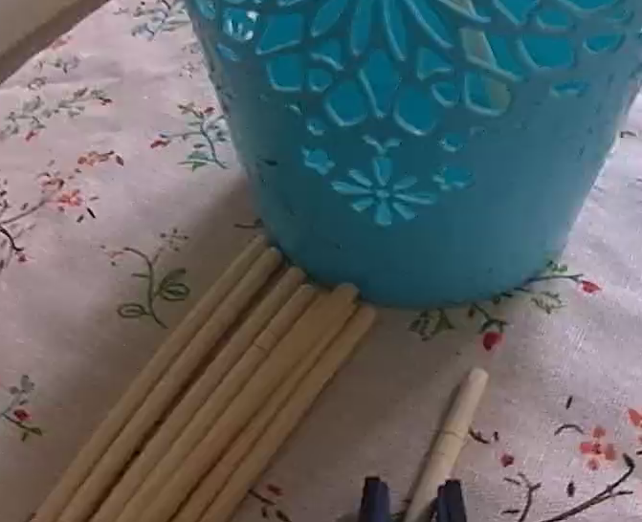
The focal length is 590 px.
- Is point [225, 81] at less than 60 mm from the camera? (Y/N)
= N
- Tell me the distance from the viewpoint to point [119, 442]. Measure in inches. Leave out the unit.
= 5.3
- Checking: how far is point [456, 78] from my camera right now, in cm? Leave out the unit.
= 9.3
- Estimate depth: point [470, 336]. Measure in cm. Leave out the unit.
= 14.7
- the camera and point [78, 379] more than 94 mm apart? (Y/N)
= Y
